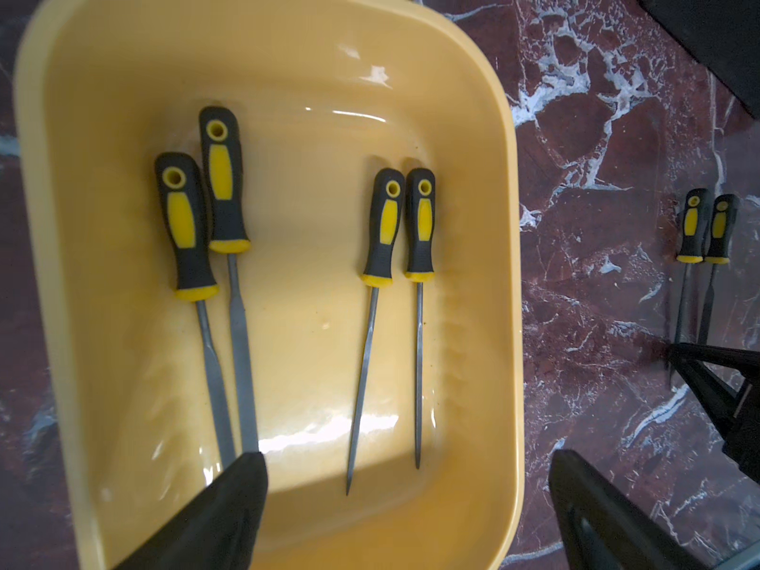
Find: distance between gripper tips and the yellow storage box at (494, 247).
9.9 centimetres.

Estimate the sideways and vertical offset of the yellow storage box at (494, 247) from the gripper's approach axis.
4.2 centimetres right, 3.3 centimetres up.

